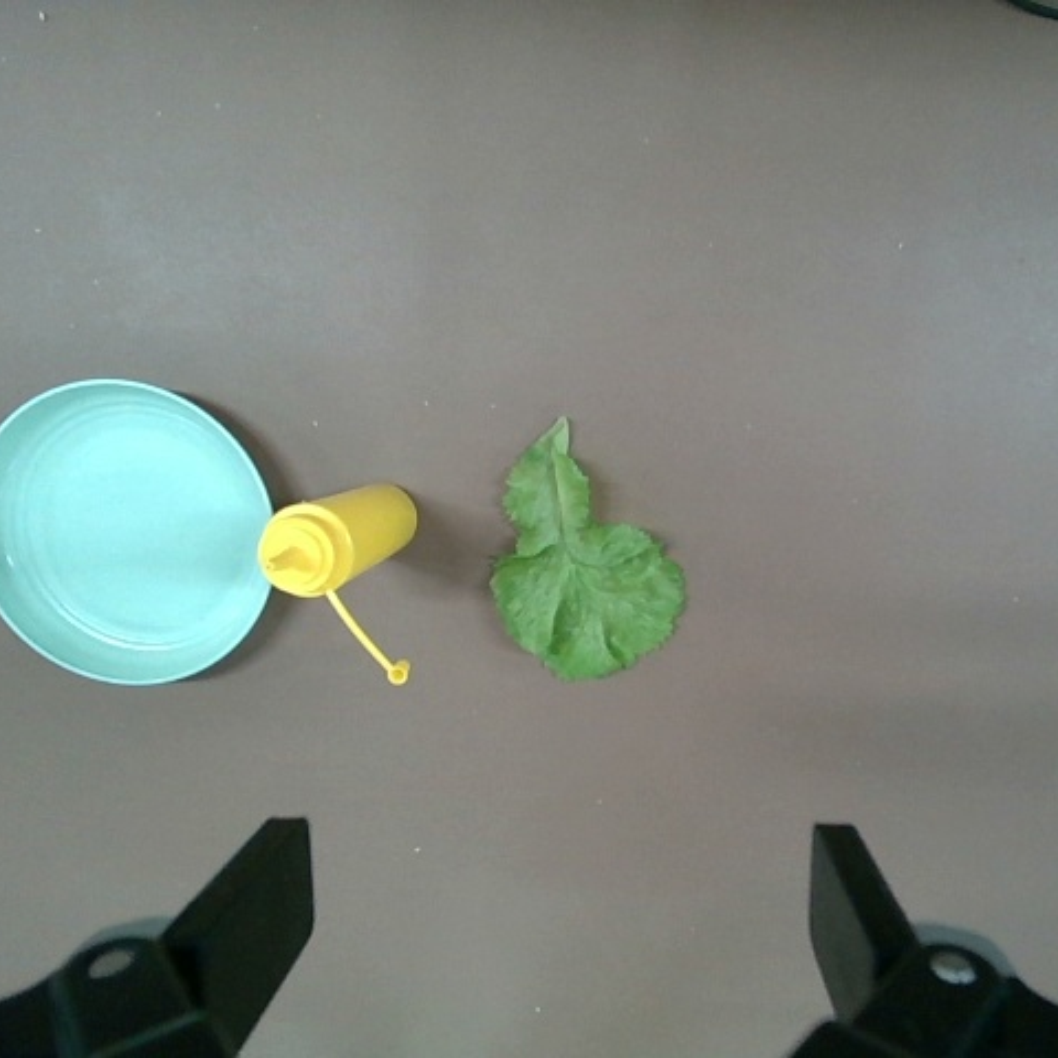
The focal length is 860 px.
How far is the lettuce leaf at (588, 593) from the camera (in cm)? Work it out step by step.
Actual size ~ 14.6 cm
Opposite edges: (505, 484), (638, 659)
Size in pixels = sqrt((638 - 505)**2 + (659 - 484)**2) = 220 px
Distance from the camera = focal length * actual size / size in pixels = 860 * 14.6 / 220 = 57.1 cm
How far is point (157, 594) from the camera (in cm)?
56.6
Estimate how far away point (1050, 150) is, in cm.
52.2
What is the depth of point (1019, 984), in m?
0.106
